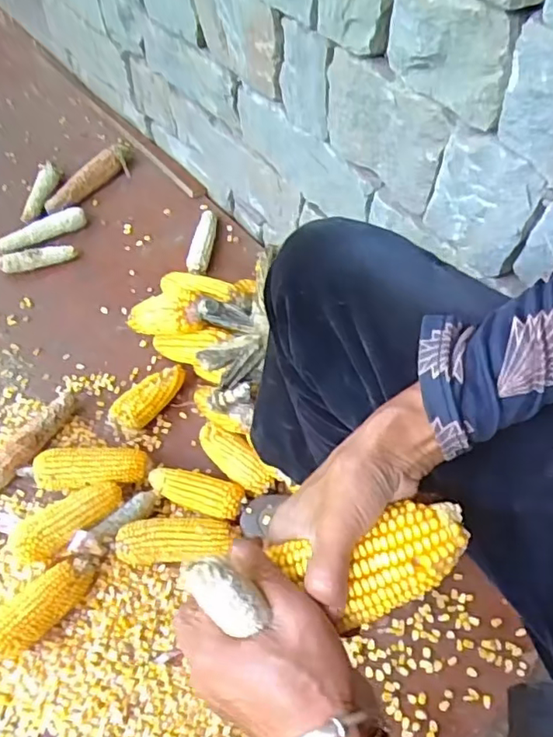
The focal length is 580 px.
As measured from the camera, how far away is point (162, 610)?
728 mm

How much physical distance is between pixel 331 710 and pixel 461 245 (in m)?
0.55

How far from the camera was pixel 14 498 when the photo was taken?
82.4cm

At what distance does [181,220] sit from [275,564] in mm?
895

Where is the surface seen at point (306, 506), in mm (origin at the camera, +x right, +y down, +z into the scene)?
(18, 82, 342)

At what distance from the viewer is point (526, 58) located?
0.49m

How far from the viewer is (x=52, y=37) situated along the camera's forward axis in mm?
1286

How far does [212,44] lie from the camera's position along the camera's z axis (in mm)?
833

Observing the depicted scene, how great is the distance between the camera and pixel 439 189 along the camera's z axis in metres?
0.66

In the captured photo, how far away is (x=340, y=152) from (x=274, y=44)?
0.494 ft

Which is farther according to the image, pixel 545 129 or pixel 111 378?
pixel 111 378

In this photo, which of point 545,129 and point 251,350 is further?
point 251,350

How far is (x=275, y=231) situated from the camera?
3.414 ft

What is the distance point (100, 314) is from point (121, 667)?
560mm

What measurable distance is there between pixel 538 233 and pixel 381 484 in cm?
39.9

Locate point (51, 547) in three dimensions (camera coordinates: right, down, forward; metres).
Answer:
(-0.291, 0.231, 0.748)

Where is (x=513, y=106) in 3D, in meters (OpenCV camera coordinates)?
(0.213, -0.236, 0.525)

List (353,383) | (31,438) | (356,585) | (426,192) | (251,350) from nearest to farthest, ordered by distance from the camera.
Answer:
(356,585)
(353,383)
(426,192)
(251,350)
(31,438)

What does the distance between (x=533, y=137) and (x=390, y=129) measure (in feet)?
0.60

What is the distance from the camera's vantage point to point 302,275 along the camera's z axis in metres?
0.40

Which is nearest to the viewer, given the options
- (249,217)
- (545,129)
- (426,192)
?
(545,129)

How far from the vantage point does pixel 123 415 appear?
0.85 meters
